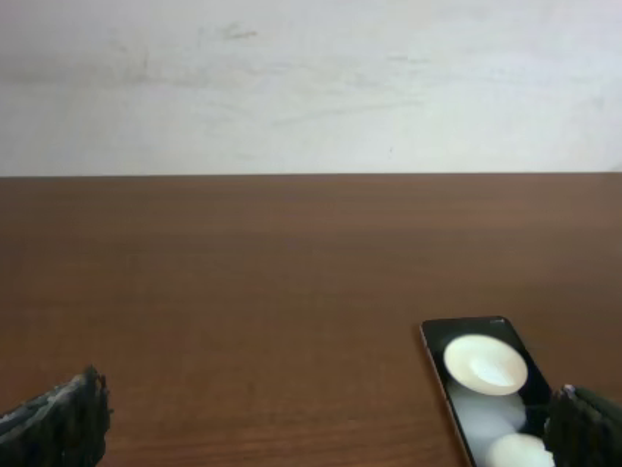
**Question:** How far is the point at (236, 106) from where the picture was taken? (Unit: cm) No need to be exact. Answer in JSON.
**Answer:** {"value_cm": 57}

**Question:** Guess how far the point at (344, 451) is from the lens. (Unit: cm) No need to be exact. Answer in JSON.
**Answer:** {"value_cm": 27}

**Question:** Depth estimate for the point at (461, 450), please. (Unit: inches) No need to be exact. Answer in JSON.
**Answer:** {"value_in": 11}

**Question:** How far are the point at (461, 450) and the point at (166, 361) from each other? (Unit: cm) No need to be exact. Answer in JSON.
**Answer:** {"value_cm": 20}

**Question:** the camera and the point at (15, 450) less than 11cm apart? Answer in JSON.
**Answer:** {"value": true}

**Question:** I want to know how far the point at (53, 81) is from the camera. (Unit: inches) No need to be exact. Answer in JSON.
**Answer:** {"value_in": 22}

